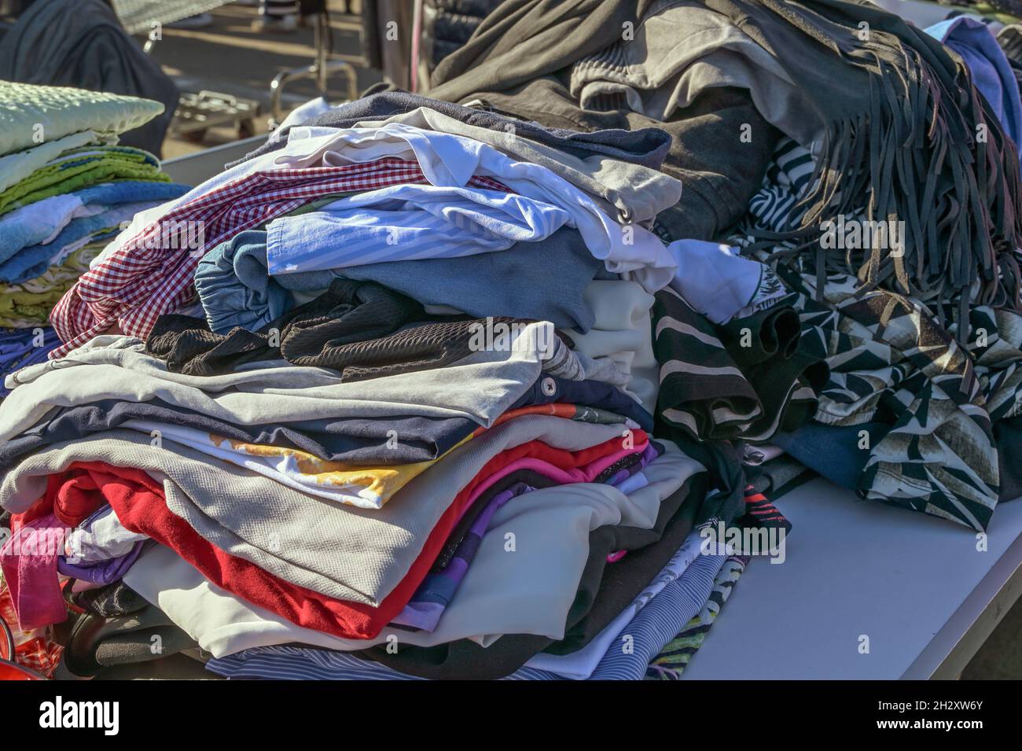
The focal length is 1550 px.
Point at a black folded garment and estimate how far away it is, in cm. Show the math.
Location: (324, 337)
Edges: (146, 347), (527, 322)
Size in the image = sqrt((527 - 146)**2 + (347 - 322)**2) = 382 px
Actual size ~ 28.6 cm
Distance = focal length * actual size / size in the image = 1550 * 28.6 / 382 = 116.0 cm
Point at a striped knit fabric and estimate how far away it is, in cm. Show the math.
Location: (696, 625)
Edges: (658, 679), (745, 557)
Size in the image = sqrt((745 - 658)**2 + (679 - 557)**2) = 150 px
Actual size ~ 11.5 cm
Distance = focal length * actual size / size in the image = 1550 * 11.5 / 150 = 118.8 cm
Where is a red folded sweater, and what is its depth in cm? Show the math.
Location: (255, 579)
Edges: (30, 517), (643, 446)
Size in the image = sqrt((643 - 30)**2 + (517 - 446)**2) = 617 px
Actual size ~ 44.2 cm
Distance = focal length * actual size / size in the image = 1550 * 44.2 / 617 = 111.0 cm
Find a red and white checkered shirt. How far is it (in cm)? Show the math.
Location: (211, 224)
Edges: (52, 319), (497, 181)
Size in the image = sqrt((497 - 52)**2 + (319 - 181)**2) = 466 px
Actual size ~ 37.3 cm
Distance = focal length * actual size / size in the image = 1550 * 37.3 / 466 = 124.1 cm
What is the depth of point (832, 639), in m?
1.185
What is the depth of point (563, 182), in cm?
120.7
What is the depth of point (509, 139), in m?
1.240
